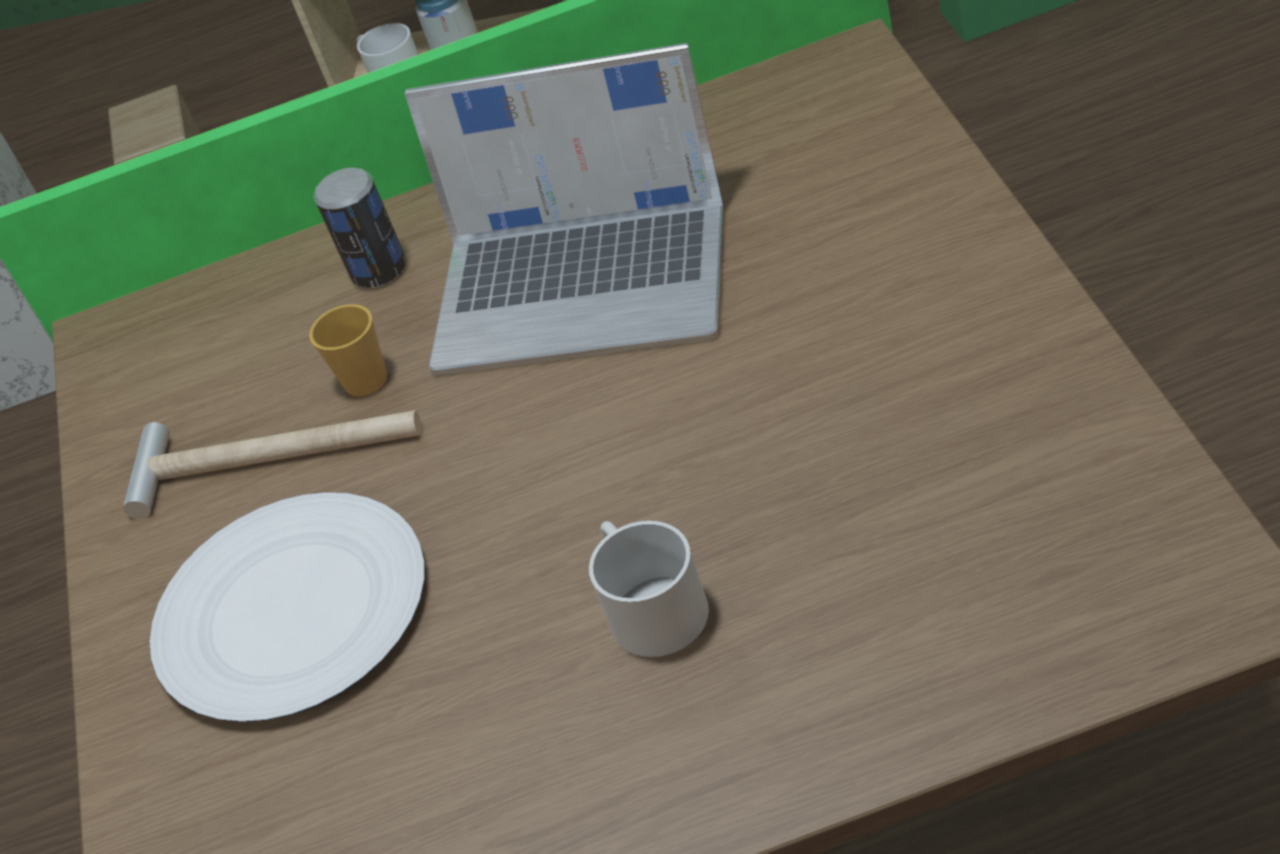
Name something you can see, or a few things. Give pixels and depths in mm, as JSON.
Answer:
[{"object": "can", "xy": [360, 228], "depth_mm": 1956}, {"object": "laptop", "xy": [573, 210], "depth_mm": 1981}]

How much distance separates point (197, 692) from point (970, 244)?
0.862 meters

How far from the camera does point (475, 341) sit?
1.897m

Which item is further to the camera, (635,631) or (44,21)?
(44,21)

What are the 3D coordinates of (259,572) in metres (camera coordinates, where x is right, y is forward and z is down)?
(-0.361, 1.748, 0.138)

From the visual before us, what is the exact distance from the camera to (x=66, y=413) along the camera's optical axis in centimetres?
199.2

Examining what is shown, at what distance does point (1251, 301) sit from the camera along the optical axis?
9.622 feet

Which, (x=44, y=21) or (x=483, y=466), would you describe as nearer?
(x=483, y=466)

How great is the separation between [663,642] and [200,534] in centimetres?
52.3

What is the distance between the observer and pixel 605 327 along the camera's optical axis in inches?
73.43

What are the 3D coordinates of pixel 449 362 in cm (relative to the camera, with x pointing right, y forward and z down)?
(-19.5, 188.4, -6.6)

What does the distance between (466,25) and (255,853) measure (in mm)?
1677

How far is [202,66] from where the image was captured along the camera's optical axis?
4.211m

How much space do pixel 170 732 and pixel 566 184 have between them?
70.8 centimetres

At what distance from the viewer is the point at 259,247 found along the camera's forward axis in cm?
212.2

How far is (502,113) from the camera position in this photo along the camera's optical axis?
192.2 centimetres

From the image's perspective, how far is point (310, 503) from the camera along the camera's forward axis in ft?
5.849

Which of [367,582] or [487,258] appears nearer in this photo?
[367,582]
